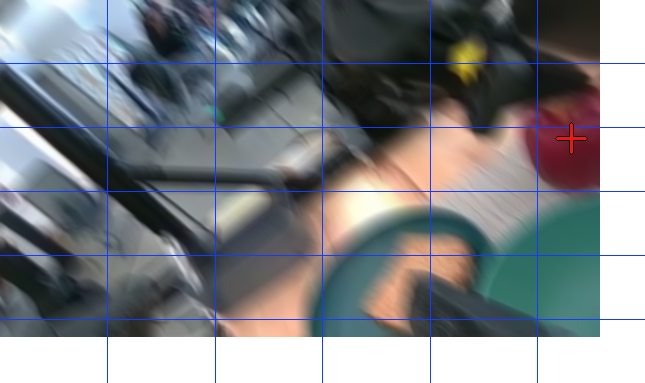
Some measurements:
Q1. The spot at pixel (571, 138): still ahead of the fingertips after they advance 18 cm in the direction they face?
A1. yes

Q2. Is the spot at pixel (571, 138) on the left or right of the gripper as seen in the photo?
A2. right

